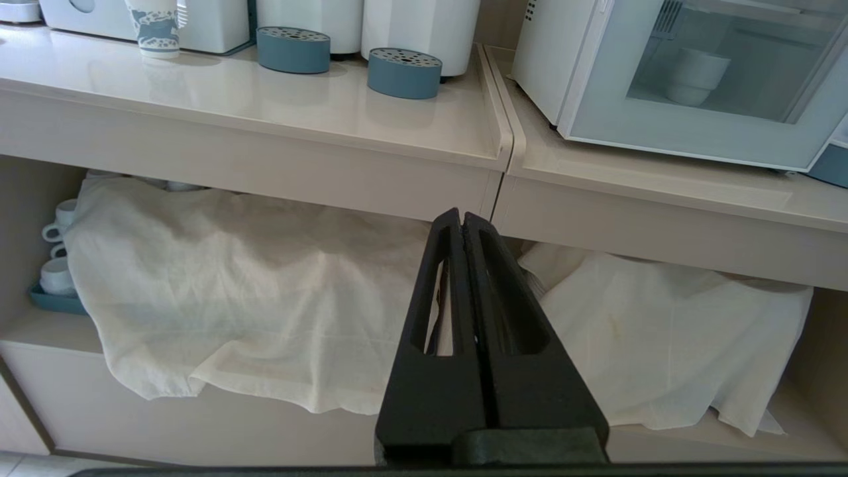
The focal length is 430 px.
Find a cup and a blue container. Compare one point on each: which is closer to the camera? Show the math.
Cup: at (54, 230), depth ≈ 85.9 cm
Blue container: at (293, 47), depth ≈ 68.4 cm
Depths: 68.4 < 85.9
Closer to the camera: blue container
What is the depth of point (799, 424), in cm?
90.1
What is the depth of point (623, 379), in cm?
81.9
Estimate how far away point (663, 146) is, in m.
0.604
